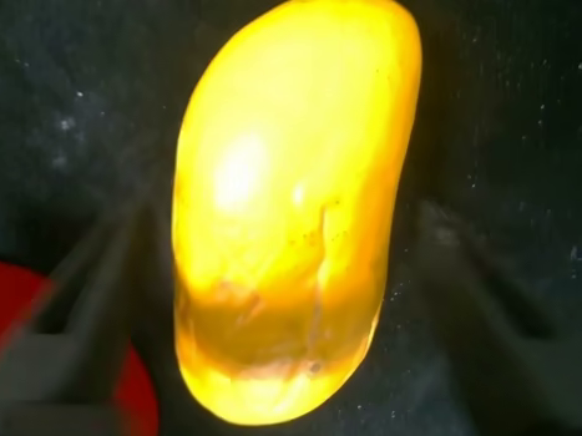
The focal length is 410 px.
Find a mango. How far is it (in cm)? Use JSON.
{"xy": [288, 199], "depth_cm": 8.1}
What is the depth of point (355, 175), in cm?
8.1
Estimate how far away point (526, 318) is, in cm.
8.1
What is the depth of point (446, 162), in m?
0.12
